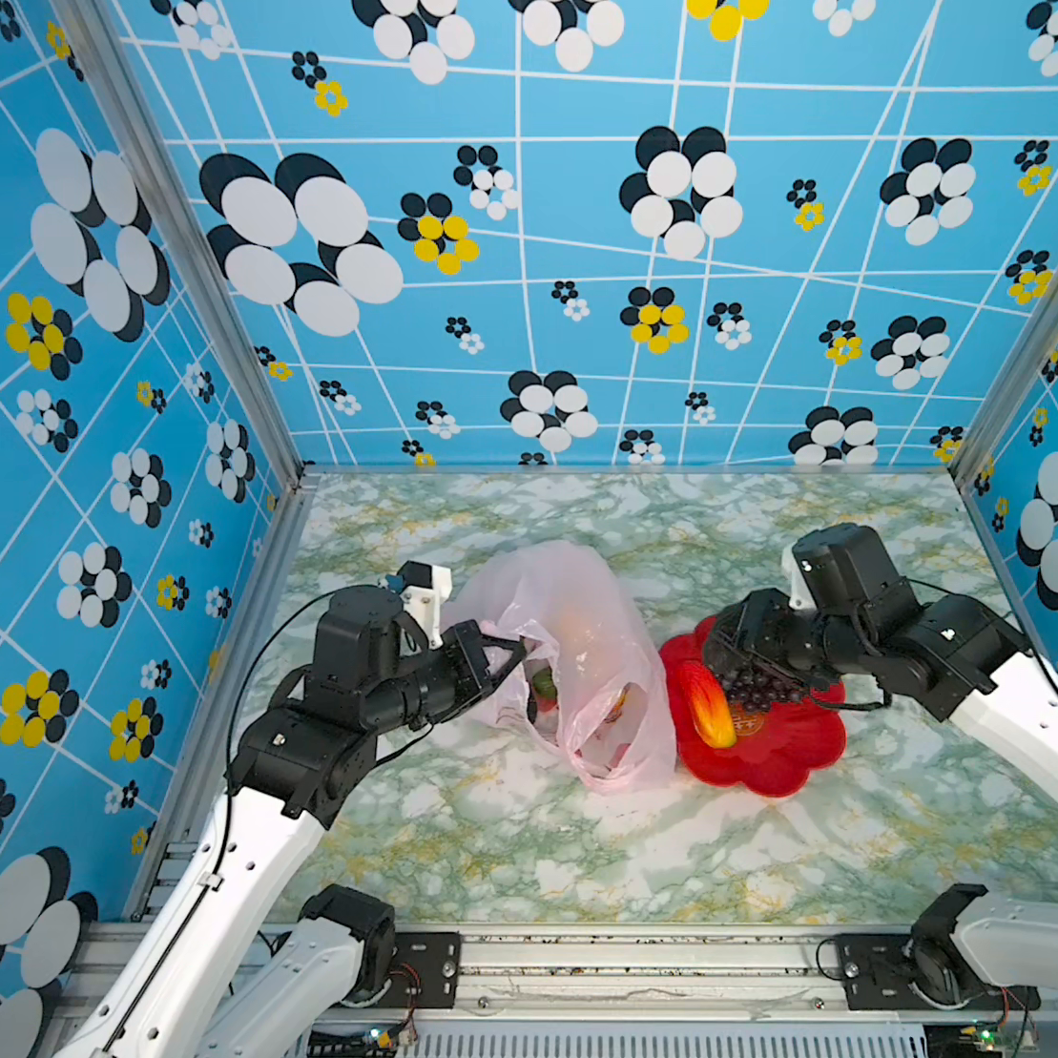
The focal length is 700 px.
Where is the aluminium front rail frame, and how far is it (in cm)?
(532, 1002), 74.0 cm
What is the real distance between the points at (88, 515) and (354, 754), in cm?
49.8
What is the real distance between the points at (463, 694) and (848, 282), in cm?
78.8
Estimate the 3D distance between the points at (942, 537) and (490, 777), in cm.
79.7
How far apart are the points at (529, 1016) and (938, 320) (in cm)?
105.4
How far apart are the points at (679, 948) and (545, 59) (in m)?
1.013
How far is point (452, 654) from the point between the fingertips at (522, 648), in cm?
10.3
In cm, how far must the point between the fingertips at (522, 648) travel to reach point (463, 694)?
10.4
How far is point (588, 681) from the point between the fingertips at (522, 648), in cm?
13.7
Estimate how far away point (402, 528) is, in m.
1.147
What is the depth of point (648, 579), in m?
1.087
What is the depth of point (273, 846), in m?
0.461
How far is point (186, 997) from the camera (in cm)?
41.1
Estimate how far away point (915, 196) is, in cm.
90.9
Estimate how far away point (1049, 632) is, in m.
1.060
